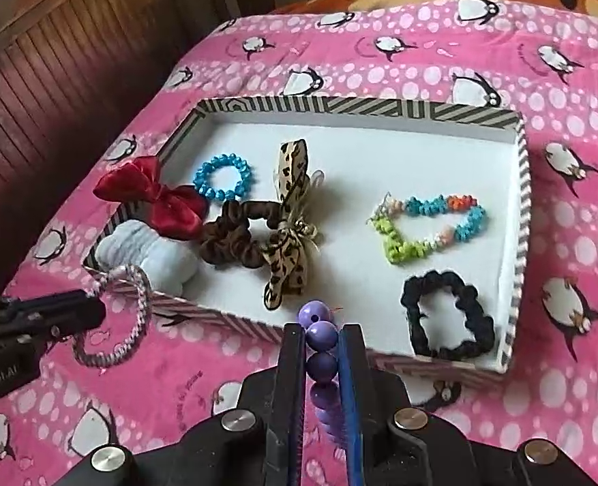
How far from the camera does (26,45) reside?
44.6cm

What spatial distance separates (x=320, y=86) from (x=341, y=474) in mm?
385

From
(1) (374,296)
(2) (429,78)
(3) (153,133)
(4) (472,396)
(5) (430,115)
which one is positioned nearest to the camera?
(4) (472,396)

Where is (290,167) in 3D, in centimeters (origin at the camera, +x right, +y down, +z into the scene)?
(-0.6, -5.9, 32.3)

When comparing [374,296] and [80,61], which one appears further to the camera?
[80,61]

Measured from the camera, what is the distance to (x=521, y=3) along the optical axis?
0.387 meters

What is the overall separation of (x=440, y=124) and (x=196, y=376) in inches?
11.43

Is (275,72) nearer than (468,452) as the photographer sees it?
No

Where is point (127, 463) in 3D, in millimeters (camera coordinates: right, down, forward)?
(-32, 41, 66)

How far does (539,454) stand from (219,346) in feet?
0.824

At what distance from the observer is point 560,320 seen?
9.33 inches

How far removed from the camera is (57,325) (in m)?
0.184

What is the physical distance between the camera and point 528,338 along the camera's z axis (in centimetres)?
23.8

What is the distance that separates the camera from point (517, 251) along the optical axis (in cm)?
24.7

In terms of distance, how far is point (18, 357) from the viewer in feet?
0.460

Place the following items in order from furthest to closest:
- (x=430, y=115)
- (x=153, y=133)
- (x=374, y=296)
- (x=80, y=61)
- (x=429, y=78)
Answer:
(x=80, y=61)
(x=153, y=133)
(x=429, y=78)
(x=430, y=115)
(x=374, y=296)

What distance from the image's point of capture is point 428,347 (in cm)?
24.1

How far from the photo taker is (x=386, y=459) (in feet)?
0.236

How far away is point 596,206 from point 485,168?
102 mm

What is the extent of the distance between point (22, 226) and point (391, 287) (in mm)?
526

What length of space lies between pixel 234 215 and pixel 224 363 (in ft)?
0.368

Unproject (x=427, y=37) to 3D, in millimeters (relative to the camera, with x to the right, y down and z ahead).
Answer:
(150, -241, 434)
